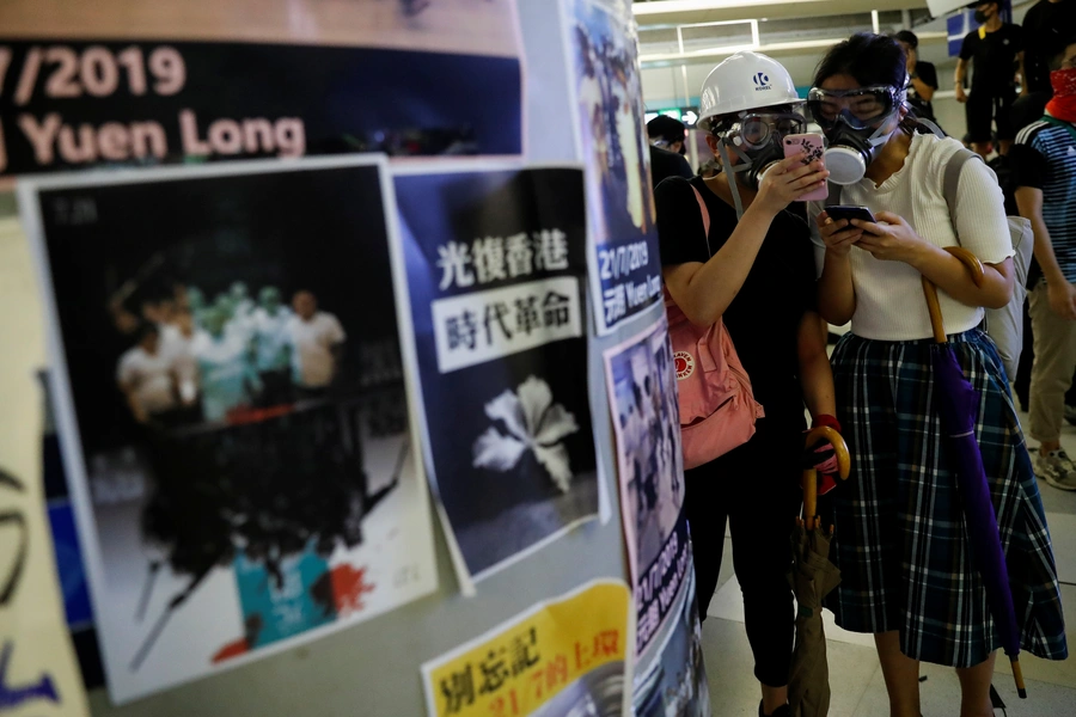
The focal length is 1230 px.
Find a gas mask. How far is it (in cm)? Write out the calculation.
Position in the image: (754, 146)
Opposite edges: (728, 185), (788, 110)
Size in the image = sqrt((788 - 728)**2 + (185 - 110)**2) = 96 px
Physical size ~ 19.7 cm
Distance from the camera = focal length * physical size / size in the image = 1230 * 19.7 / 96 = 252.4 cm
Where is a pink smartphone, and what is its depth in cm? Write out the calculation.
Position in the image: (812, 154)
Opposite edges: (801, 134), (819, 200)
Size in the image = sqrt((819 - 801)**2 + (200 - 134)**2) = 68 px
Physical size ~ 13.2 cm
Distance from the camera = focal length * physical size / size in the image = 1230 * 13.2 / 68 = 238.8 cm
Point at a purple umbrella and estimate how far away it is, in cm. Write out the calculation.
Position in the image: (970, 469)
Opposite edges: (948, 250), (1020, 694)
Size in the image = sqrt((1020 - 948)**2 + (694 - 250)**2) = 450 px
Physical size ~ 93.3 cm
Distance from the camera = focal length * physical size / size in the image = 1230 * 93.3 / 450 = 255.0 cm
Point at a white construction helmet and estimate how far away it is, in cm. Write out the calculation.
Position in the image: (744, 87)
Opposite edges: (699, 100), (789, 74)
Size in the image = sqrt((789 - 699)**2 + (100 - 74)**2) = 94 px
Physical size ~ 19.3 cm
Distance from the camera = focal length * physical size / size in the image = 1230 * 19.3 / 94 = 252.5 cm
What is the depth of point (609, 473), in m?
1.559
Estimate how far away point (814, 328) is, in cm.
268.9
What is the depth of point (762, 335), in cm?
263.7
